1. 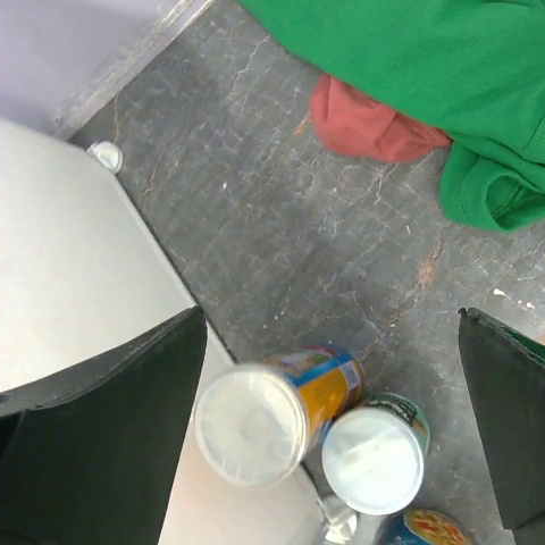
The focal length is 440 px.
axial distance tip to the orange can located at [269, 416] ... 0.9 cm.
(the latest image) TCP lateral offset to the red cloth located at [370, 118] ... Right 2.9 cm.
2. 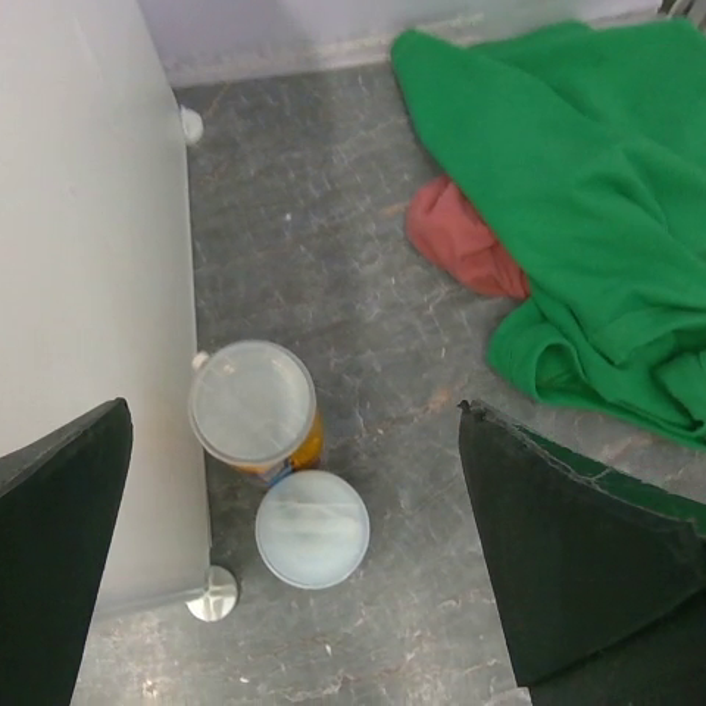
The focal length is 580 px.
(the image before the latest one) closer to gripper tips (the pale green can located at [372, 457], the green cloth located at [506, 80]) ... The pale green can.
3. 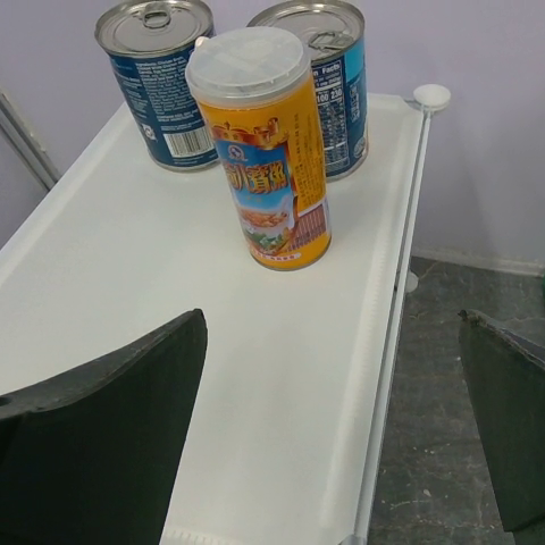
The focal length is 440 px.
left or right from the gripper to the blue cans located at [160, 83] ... Left.
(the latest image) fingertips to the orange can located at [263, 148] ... 12.8 cm.
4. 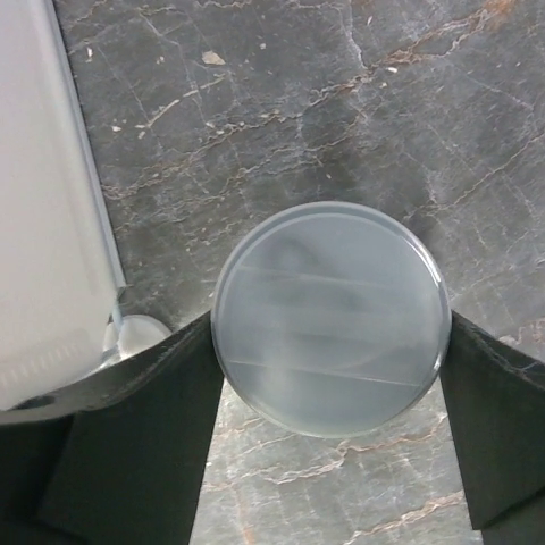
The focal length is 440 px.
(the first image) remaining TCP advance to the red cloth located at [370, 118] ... 21.9 cm.
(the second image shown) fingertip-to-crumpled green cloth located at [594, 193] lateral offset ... Right 20.3 cm.
